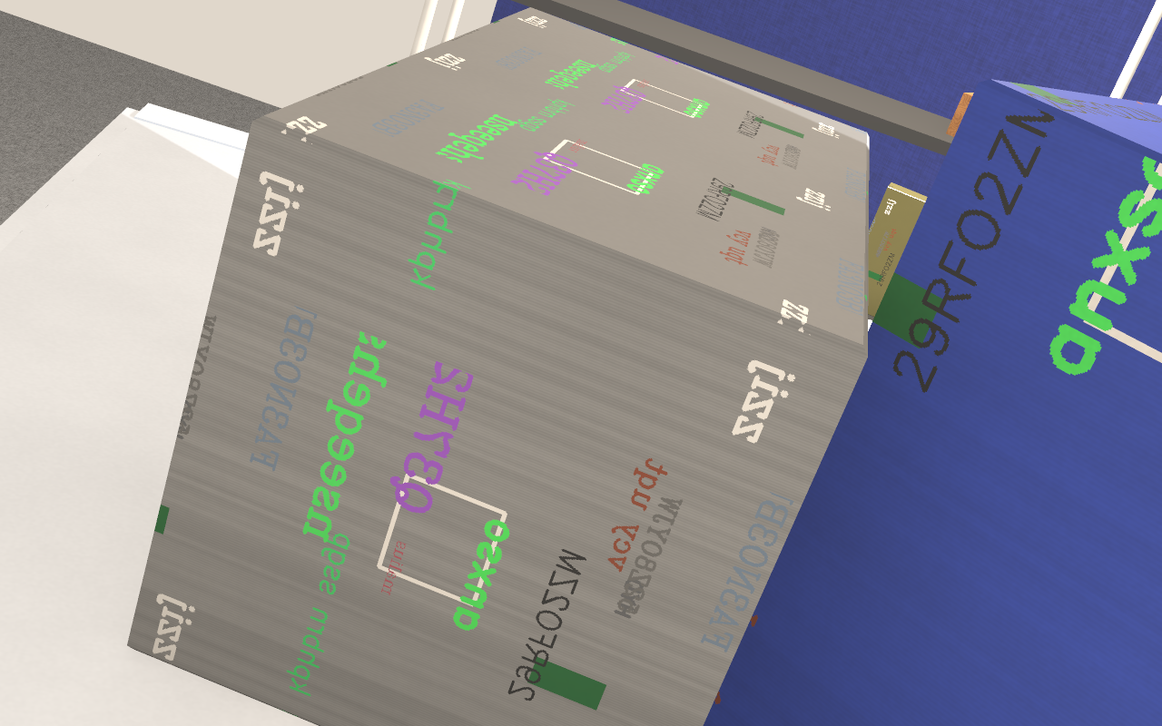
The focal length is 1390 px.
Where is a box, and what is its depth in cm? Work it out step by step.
Position in the image: (509, 387)
Edge pixels: (206, 314), (821, 461)
Apparent size = sqrt((821 - 206)^2 + (461 - 314)^2) = 632 px
Real size ≈ 6.9 cm
Depth = focal length * real size / apparent size = 1390 * 6.9 / 632 = 15.2 cm
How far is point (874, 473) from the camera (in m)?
0.17
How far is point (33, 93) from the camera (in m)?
4.02
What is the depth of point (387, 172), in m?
0.14
